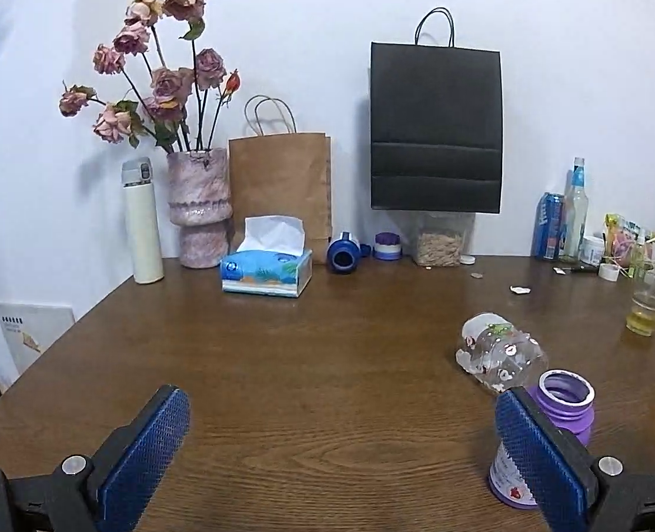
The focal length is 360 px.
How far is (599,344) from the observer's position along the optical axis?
1.346ft

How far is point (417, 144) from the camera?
0.620 metres

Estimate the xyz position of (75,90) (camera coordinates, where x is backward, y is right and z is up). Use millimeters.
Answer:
(-533, -506, 356)

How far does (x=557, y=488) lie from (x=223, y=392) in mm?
339

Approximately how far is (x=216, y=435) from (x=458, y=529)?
21.5 centimetres

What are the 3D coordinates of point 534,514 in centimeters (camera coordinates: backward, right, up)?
(-18.9, 15.3, -18.3)

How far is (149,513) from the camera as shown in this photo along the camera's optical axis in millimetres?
198

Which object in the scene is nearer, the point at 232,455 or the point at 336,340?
the point at 232,455

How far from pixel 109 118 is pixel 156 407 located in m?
0.616

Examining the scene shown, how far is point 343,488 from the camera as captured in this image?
0.236 meters

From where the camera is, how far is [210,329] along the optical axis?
0.473 meters

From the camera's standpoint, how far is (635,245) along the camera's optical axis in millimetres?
670

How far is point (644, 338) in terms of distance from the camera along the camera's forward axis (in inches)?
16.09

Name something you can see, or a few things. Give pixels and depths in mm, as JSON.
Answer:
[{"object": "cup", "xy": [576, 417], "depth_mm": 173}]

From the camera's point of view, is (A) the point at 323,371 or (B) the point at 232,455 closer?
(B) the point at 232,455

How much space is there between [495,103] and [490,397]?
52.4cm

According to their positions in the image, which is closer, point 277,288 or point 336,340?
point 336,340

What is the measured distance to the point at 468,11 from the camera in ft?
2.040
